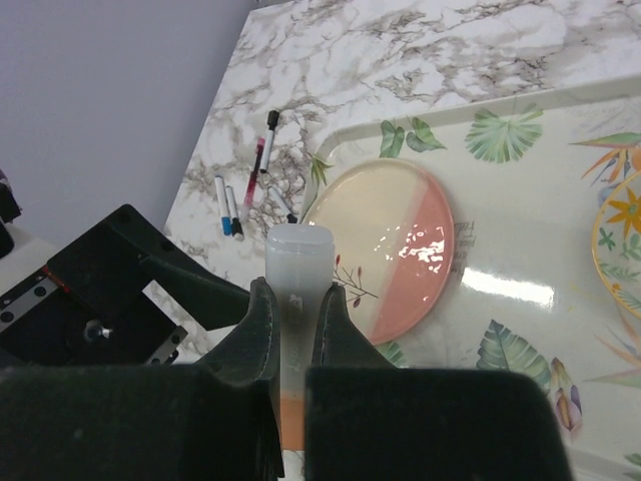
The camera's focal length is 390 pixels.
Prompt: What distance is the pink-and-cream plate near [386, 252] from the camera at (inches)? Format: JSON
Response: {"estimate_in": 16.5}

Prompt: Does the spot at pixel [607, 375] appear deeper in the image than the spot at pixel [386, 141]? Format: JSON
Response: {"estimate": false}

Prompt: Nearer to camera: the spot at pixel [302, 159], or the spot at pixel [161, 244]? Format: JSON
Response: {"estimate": "spot at pixel [161, 244]"}

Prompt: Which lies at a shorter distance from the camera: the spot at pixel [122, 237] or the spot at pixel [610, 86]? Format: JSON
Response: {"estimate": "spot at pixel [122, 237]"}

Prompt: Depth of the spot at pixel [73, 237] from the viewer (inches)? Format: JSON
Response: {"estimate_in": 27.8}

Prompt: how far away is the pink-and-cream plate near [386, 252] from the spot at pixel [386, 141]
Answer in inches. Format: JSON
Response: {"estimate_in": 5.6}

